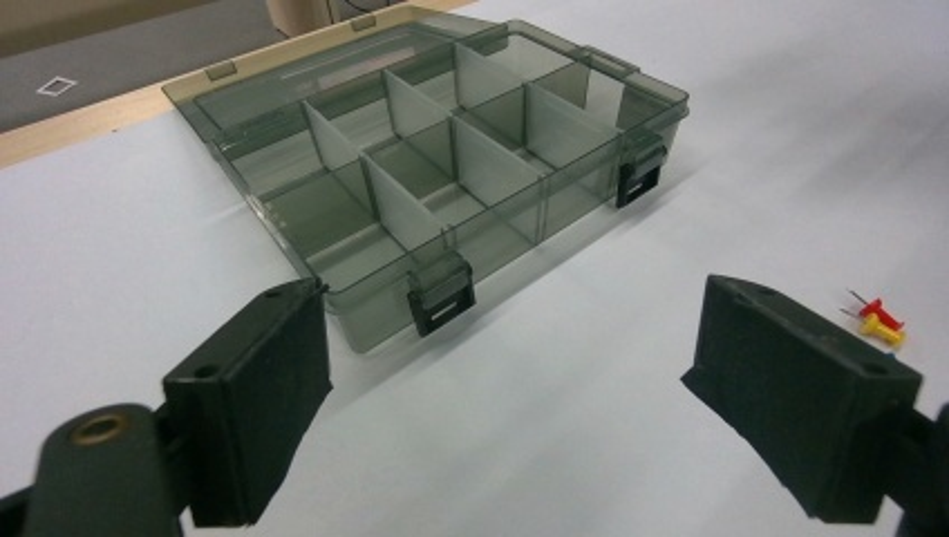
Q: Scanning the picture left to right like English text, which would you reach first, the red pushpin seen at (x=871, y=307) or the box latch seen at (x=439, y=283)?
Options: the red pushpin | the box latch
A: the box latch
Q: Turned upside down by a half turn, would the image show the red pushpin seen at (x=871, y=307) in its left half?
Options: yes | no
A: yes
